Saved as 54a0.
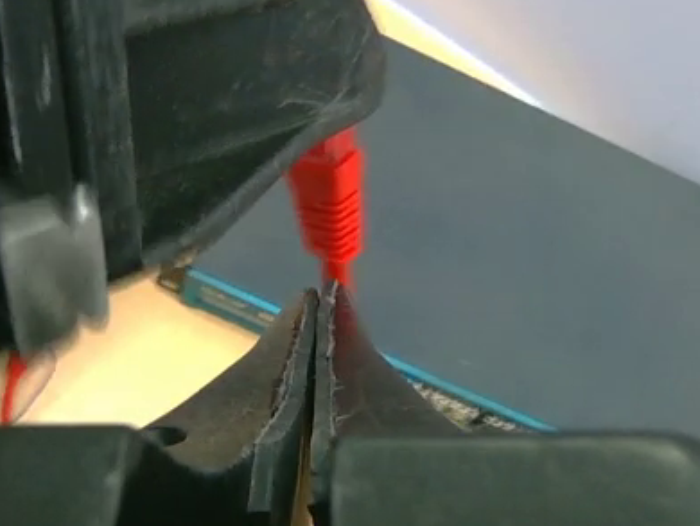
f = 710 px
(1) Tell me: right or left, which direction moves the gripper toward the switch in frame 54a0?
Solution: right
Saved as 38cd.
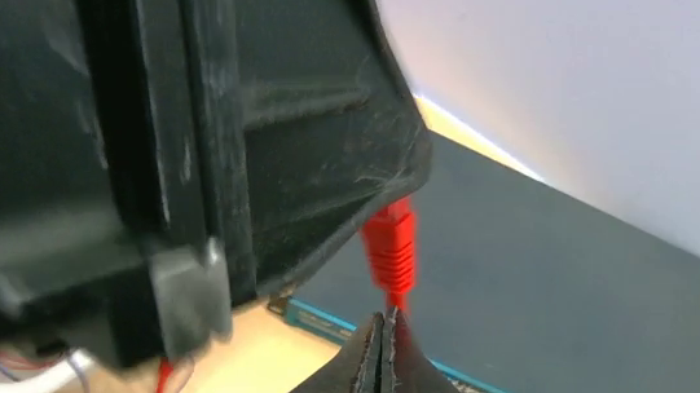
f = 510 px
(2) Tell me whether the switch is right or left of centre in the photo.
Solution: right
